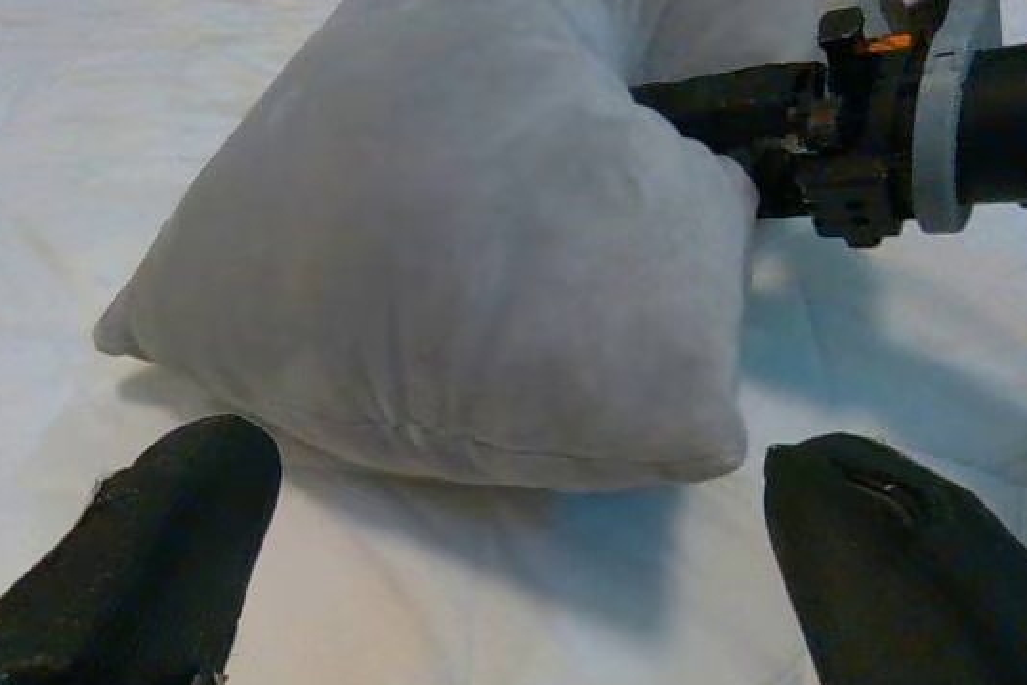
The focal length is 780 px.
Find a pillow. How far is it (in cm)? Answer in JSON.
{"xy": [455, 264], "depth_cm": 20.8}
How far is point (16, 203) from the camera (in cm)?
45.8
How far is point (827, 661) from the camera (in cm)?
8.6
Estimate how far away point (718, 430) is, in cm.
18.7
